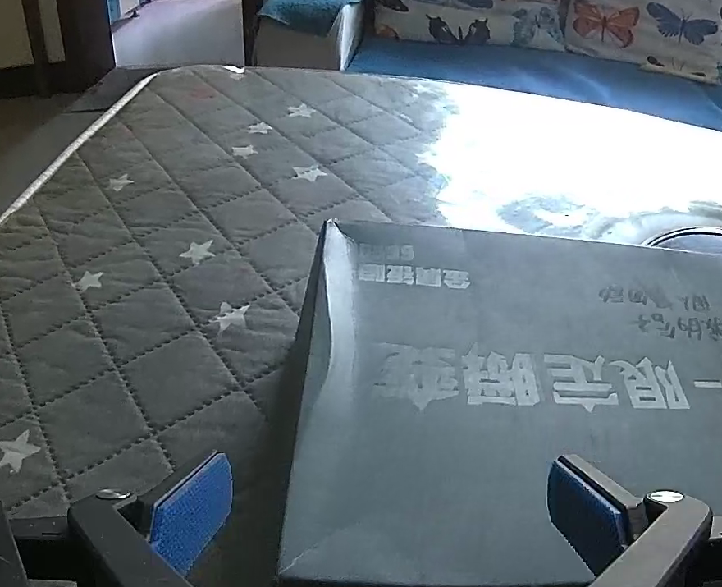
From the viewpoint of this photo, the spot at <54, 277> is 378mm away.
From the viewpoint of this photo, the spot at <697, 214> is 464mm away.
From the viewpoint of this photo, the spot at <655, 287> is 277mm away.
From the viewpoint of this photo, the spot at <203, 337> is 342mm away.
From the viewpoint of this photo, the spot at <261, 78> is 636mm away.
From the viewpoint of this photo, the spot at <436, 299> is 261mm away.
